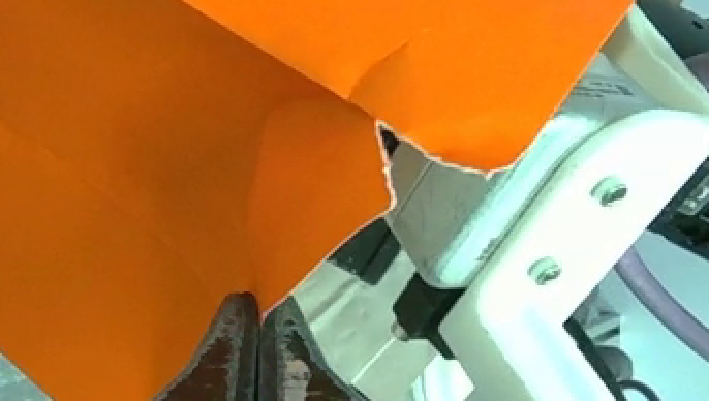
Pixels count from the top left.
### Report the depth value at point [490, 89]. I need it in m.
0.128 metres

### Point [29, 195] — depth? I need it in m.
0.170 metres

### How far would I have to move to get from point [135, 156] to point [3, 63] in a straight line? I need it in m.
0.033 metres

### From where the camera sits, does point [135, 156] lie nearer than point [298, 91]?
no

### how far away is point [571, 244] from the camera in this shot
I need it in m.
0.165 metres

